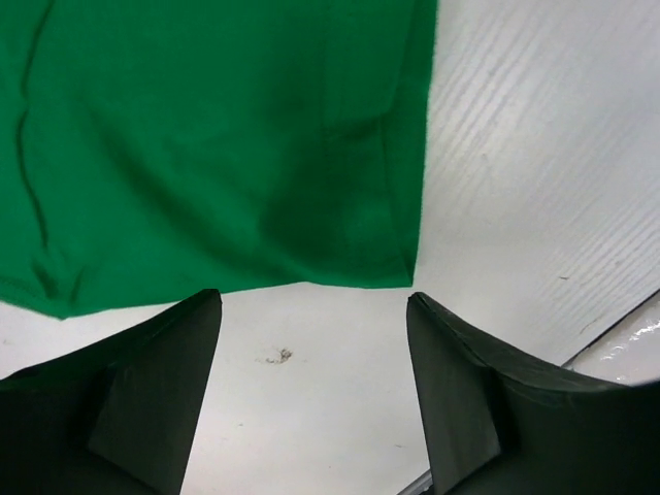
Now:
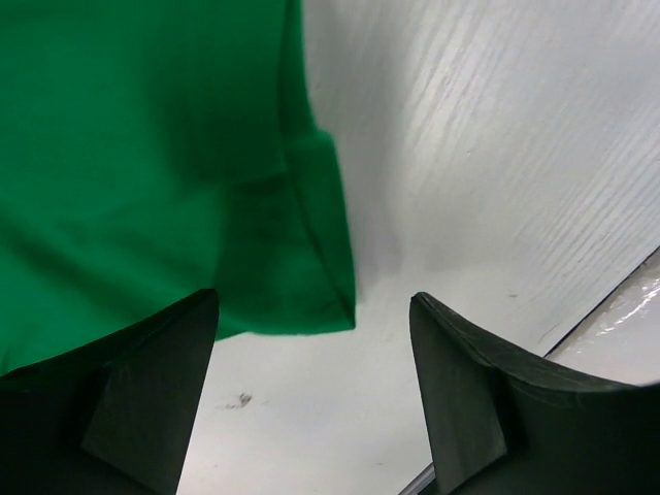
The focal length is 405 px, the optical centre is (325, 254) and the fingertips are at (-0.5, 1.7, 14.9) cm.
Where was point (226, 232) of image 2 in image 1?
[310, 174]
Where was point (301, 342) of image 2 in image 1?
[356, 297]
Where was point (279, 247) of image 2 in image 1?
[357, 194]
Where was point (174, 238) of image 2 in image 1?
[262, 174]
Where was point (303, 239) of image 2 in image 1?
[382, 190]
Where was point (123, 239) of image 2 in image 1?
[215, 169]
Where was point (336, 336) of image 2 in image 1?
[392, 293]
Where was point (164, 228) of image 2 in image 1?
[255, 162]
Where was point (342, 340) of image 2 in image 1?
[397, 299]
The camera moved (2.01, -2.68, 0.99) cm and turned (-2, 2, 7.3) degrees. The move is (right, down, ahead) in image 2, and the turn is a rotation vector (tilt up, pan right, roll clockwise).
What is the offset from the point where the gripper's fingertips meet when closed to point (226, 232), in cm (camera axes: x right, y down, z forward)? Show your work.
In image 1: (310, 174)
Lens distortion: small
Corrected for the turn = (310, 174) rotated by (2, -2, -7.3) degrees = (285, 163)
Parallax in y = 163 - 232 = -69 px
Pixels from centre = 163 - 254 = -91 px
Depth = (focal length * move down - pixels from centre * move ahead) / parallax = (405 * (-2.68) - (-91) * 0.99) / (-69) = (-1085.4 - (-90.09)) / (-69) = -995.31 / (-69) = 14.4 cm
Right of the camera = (x - centre x) * depth / focal length = (226 - 325) * 14.4 / 405 = -3.5 cm
Down from the camera = (y - centre y) * depth / focal length = (232 - 254) * 14.4 / 405 = -0.8 cm
From the fingertips = (right, down, depth) - fingertips = (-3.5, -0.8, 14.4) - (-0.5, 1.7, 14.9) = (-3.0, -2.5, -0.5) cm
Would the fingertips close on that exact spot? no
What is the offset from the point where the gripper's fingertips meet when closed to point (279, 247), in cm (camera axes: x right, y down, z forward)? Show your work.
In image 1: (357, 194)
Lens distortion: small
Corrected for the turn = (357, 194) rotated by (2, -2, -7.3) degrees = (334, 177)
Parallax in y = 177 - 247 = -70 px
Pixels from centre = 177 - 254 = -77 px
Depth = (focal length * move down - pixels from centre * move ahead) / parallax = (405 * (-2.68) - (-77) * 0.99) / (-70) = (-1085.4 - (-76.23)) / (-70) = -1009.17 / (-70) = 14.4 cm
Right of the camera = (x - centre x) * depth / focal length = (279 - 325) * 14.4 / 405 = -1.6 cm
Down from the camera = (y - centre y) * depth / focal length = (247 - 254) * 14.4 / 405 = -0.2 cm
From the fingertips = (right, down, depth) - fingertips = (-1.6, -0.2, 14.4) - (-0.5, 1.7, 14.9) = (-1.1, -1.9, -0.5) cm
Would the fingertips close on that exact spot? maybe
